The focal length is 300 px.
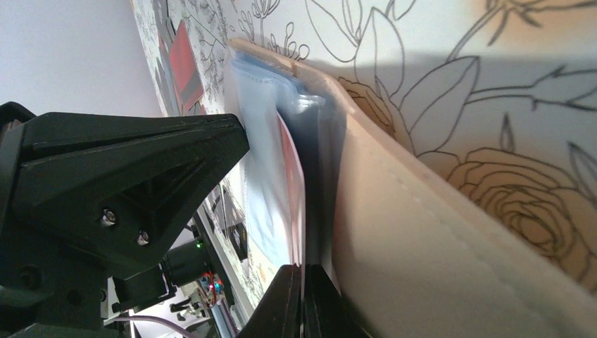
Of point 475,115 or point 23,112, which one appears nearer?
point 475,115

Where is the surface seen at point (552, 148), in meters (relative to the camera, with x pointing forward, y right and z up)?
(0.041, 0.035, 0.003)

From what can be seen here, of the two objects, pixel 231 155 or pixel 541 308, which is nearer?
pixel 541 308

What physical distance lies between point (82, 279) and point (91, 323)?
0.056 feet

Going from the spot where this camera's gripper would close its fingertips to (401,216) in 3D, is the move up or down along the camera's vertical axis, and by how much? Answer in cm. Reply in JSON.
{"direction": "up", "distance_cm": 2.5}

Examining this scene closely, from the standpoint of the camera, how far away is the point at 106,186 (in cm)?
10.8

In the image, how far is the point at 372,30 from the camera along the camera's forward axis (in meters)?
0.064

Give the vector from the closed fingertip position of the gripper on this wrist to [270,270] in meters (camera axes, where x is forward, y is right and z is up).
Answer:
(0.108, -0.022, -0.033)

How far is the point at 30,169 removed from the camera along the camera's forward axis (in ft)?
0.336

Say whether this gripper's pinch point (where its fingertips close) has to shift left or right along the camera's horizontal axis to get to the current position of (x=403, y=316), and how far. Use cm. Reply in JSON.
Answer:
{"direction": "right", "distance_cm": 2.0}

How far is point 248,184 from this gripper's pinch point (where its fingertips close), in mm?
66

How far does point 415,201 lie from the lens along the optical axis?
0.055 metres

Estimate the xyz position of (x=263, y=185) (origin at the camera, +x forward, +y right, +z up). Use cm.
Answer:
(13.2, -1.6, -0.6)

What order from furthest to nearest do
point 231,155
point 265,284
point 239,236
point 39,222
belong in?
point 239,236 → point 265,284 → point 231,155 → point 39,222

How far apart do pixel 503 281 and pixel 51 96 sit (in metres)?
0.716

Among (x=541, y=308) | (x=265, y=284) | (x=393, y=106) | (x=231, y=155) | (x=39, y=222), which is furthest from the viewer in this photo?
(x=265, y=284)

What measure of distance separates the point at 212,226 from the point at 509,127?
406 mm

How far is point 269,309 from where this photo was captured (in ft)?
0.208

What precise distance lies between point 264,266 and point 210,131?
0.122 meters

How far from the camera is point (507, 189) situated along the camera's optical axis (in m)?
0.049

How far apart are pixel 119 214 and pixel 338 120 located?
4.05 inches

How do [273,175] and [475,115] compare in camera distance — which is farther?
[273,175]

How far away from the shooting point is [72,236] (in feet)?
0.356

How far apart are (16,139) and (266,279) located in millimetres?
165

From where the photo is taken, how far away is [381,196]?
6.2 centimetres

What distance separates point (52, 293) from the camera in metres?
0.099

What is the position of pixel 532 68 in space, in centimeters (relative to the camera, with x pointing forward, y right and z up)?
(4.1, 3.2, 1.4)
